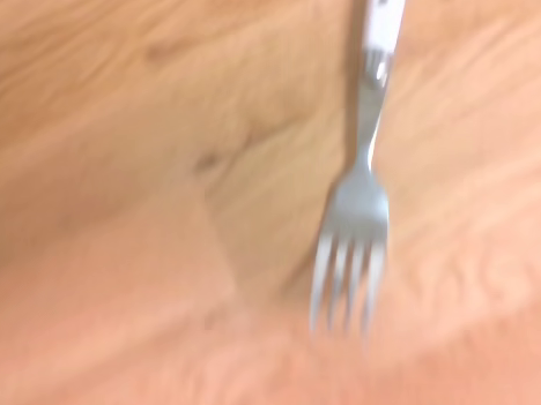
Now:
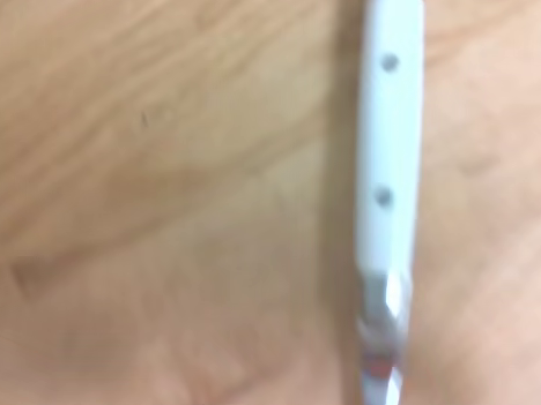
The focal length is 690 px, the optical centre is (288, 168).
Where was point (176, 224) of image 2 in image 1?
[250, 25]
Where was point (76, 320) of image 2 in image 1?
[183, 81]
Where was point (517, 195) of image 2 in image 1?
[473, 11]
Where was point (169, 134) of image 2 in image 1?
out of view
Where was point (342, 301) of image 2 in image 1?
[352, 75]
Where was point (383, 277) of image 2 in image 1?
[376, 49]
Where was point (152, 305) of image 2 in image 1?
[230, 73]
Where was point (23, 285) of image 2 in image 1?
[153, 59]
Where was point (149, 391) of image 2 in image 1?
[224, 125]
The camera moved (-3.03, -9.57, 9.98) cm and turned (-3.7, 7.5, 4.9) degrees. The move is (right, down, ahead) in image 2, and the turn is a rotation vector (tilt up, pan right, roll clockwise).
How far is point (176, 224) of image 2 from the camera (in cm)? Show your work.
Same point in image 1: (250, 25)
Lens distortion: small
Corrected for the turn = (250, 25) rotated by (3.7, -7.5, -4.9) degrees = (142, -17)
Disparity in y = -17 - 224 = -241 px
Pixels from centre = -17 - 168 = -185 px
Depth = (focal length × move down - pixels from centre × move ahead) / disparity = (690 × (-9.57) - (-185) × 9.98) / (-241) = (-6603.3 - (-1846.3)) / (-241) = -4757 / (-241) = 19.7 cm
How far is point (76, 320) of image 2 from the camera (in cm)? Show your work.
Same point in image 1: (183, 81)
Lens distortion: small
Corrected for the turn = (183, 81) rotated by (3.7, -7.5, -4.9) degrees = (77, 46)
Disparity in y = 46 - 320 = -274 px
Pixels from centre = 46 - 168 = -122 px
Depth = (focal length × move down - pixels from centre × move ahead) / disparity = (690 × (-9.57) - (-122) × 9.98) / (-274) = (-6603.3 - (-1217.56)) / (-274) = -5385.74 / (-274) = 19.7 cm
